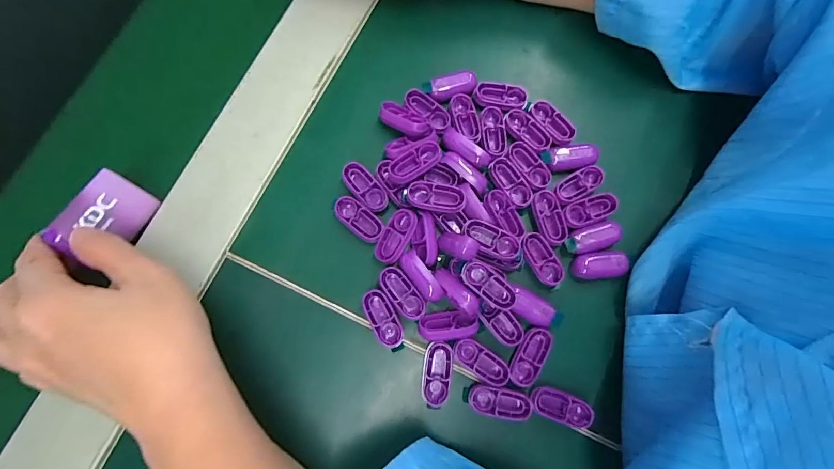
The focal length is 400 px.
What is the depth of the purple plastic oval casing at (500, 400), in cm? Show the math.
Opposite edges: (468, 396), (532, 410)
True size ≈ 3.7 cm
Size in the image = √((532 - 468)² + (410 - 396)²) = 66 px
Distance = focal length × true size / size in the image = 400 × 3.7 / 66 = 22.4 cm
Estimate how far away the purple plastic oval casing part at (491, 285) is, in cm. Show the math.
Opposite edges: (465, 263), (513, 305)
True size ≈ 3.6 cm
Size in the image = √((513 - 465)² + (305 - 263)²) = 64 px
Distance = focal length × true size / size in the image = 400 × 3.6 / 64 = 22.5 cm
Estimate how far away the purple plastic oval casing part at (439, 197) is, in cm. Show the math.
Opposite edges: (406, 193), (465, 202)
True size ≈ 3.5 cm
Size in the image = √((465 - 406)² + (202 - 193)²) = 60 px
Distance = focal length × true size / size in the image = 400 × 3.5 / 60 = 23.3 cm
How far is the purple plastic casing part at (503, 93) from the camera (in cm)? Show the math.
Opposite edges: (472, 92), (527, 100)
True size ≈ 3.6 cm
Size in the image = √((527 - 472)² + (100 - 92)²) = 56 px
Distance = focal length × true size / size in the image = 400 × 3.6 / 56 = 25.7 cm
